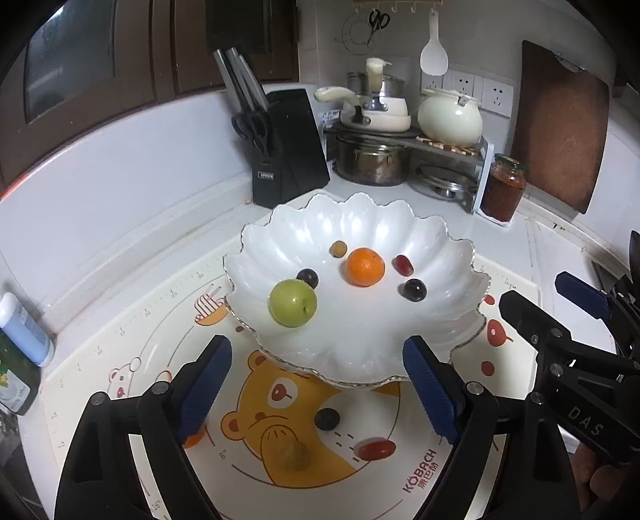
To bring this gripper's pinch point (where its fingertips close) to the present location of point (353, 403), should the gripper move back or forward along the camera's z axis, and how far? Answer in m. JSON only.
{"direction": "forward", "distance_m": 0.071}

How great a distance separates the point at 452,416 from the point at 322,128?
1.980ft

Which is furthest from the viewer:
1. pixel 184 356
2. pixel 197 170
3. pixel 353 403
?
pixel 197 170

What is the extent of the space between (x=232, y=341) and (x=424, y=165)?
59.9cm

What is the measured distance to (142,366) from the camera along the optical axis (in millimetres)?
221

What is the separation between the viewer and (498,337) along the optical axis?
23.7 cm

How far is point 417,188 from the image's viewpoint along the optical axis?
55.6cm

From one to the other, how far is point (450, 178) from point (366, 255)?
379mm

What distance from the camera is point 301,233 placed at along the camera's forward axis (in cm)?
34.0

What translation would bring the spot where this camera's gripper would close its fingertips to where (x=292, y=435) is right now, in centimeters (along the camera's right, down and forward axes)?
(-2.1, 10.8, 5.0)

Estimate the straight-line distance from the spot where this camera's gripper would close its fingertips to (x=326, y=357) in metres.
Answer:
0.111

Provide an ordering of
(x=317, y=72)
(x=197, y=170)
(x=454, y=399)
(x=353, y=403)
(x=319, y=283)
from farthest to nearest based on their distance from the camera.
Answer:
(x=317, y=72), (x=197, y=170), (x=319, y=283), (x=353, y=403), (x=454, y=399)

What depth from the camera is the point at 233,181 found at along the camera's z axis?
47.1 cm

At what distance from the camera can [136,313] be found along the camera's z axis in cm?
28.0

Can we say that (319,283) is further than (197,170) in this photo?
No

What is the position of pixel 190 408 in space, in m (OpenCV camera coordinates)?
(-0.044, 0.047, 0.067)

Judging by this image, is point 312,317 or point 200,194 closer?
point 312,317

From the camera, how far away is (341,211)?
1.157ft

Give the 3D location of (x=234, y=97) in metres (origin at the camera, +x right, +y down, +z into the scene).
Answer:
(-0.145, -0.306, 0.333)

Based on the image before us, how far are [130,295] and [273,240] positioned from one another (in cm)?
25.0

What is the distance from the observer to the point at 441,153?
1.374 ft

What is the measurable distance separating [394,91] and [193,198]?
494 millimetres

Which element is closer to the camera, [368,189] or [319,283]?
[319,283]

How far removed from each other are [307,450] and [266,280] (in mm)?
194

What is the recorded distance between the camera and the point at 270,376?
0.735 ft

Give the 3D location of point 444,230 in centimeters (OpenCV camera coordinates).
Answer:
(17.0, -5.5, 29.4)

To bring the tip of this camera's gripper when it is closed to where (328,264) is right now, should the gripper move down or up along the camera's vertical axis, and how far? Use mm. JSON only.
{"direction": "up", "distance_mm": 45}
